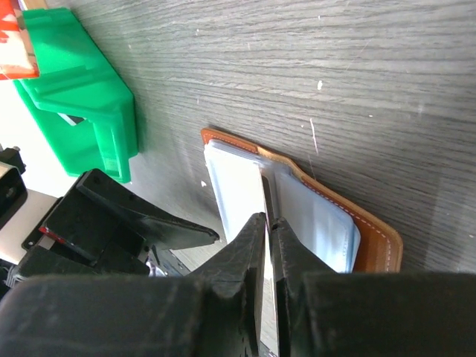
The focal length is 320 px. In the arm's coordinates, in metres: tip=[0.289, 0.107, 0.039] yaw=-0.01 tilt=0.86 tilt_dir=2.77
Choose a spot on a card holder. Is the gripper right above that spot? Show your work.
Card holder: pixel (344, 234)
Going straight down, the gripper lands at: (302, 200)
Error right in the image ≈ 0.027 m
Error up in the image ≈ -0.003 m
Image right, in the arm's axes = (cos(yaw), sin(yaw)) = (cos(-0.01), sin(-0.01)) = (1.000, -0.010)
Image up, in the arm's axes = (-sin(yaw), cos(yaw)) = (0.010, 1.000)
Move = error right · image right + error up · image up = 0.027 · (1.000, -0.010) + (-0.003) · (0.010, 1.000) = (0.027, -0.003) m
Goal = tip + move = (0.289, 0.107) + (0.027, -0.003) = (0.316, 0.104) m
Length of the move = √(0.027² + (-0.003)²) = 0.027 m
Lined up (within 0.02 m)? 0.027 ≥ 0.02, so no
